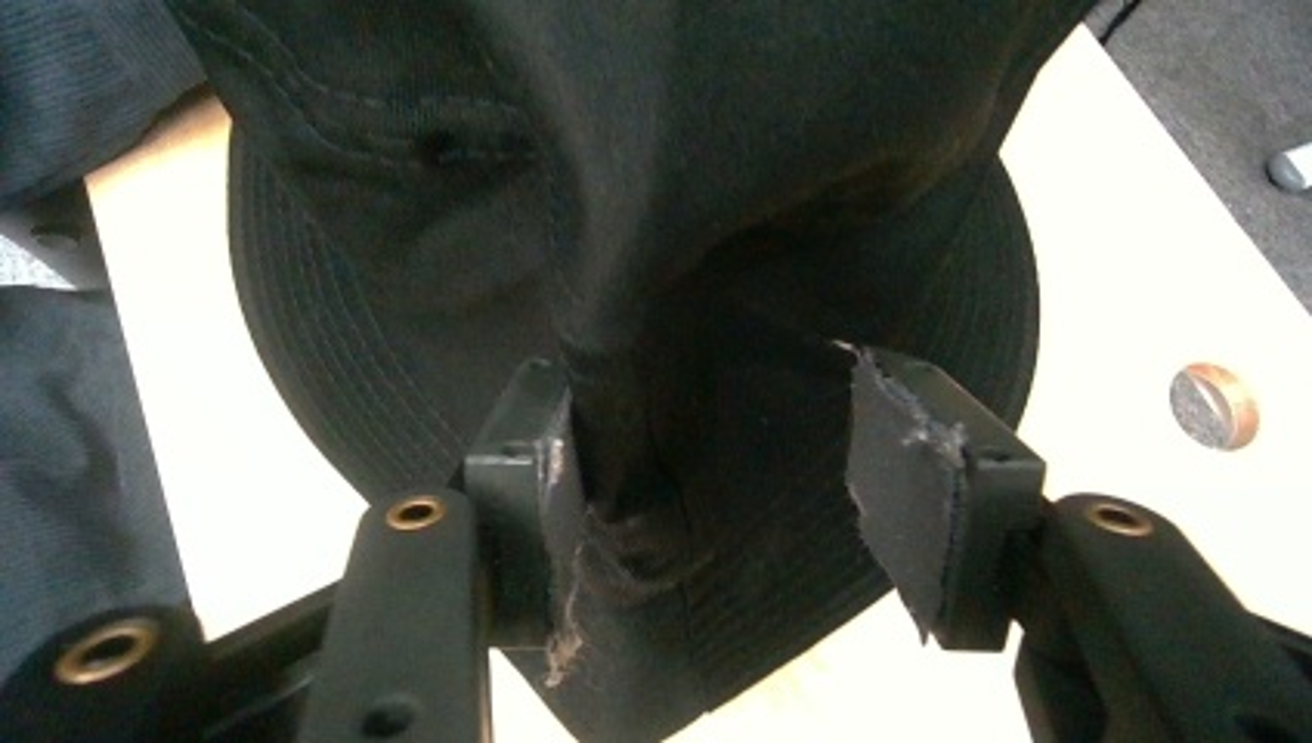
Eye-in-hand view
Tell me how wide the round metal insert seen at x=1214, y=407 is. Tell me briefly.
That'd be about 4.8 centimetres.
